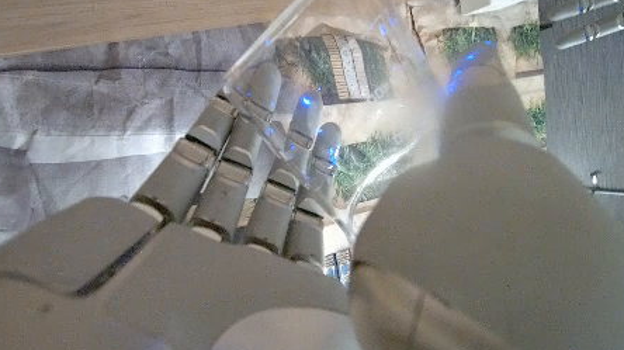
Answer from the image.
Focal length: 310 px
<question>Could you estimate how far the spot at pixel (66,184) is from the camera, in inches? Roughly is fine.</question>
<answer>Somewhere near 15 in.</answer>
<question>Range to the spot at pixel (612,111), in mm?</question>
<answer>1679 mm, roughly.</answer>
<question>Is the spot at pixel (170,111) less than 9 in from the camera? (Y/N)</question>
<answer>N</answer>
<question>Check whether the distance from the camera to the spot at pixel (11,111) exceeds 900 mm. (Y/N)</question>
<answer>N</answer>
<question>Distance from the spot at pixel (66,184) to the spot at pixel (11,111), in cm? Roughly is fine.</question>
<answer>approx 10 cm</answer>
